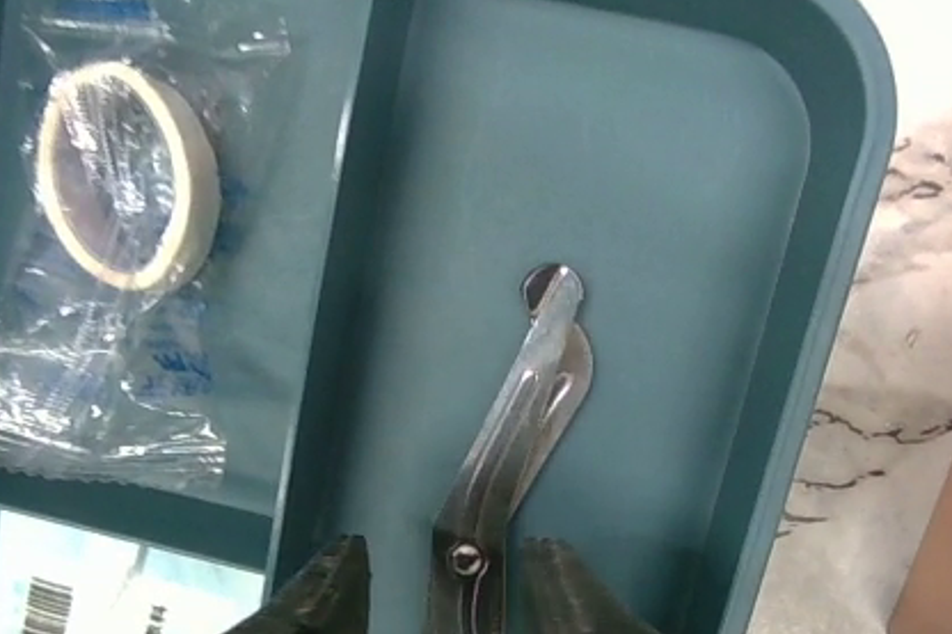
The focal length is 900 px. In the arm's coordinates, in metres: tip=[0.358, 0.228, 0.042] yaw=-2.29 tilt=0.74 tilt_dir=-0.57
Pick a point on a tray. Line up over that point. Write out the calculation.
Tray: pixel (644, 106)
Spot straight below the gripper: (462, 524)
Offset right in the picture ≈ 0.032 m
Offset up in the picture ≈ 0.074 m
Picture right, in the arm's axes = (cos(yaw), sin(yaw)) = (cos(-2.29), sin(-2.29)) = (-0.659, -0.752)
Picture up, in the arm's axes = (-sin(yaw), cos(yaw)) = (0.752, -0.659)
Move = offset right × picture right + offset up × picture up = 0.032 × (-0.659, -0.752) + 0.074 × (0.752, -0.659) = (0.035, -0.073) m
Goal = tip + move = (0.358, 0.228) + (0.035, -0.073) = (0.393, 0.155) m
Length of the move = √(0.035² + (-0.073)²) = 0.081 m
Already lined up (within 0.02 m)? 0.081 ≥ 0.02, so no
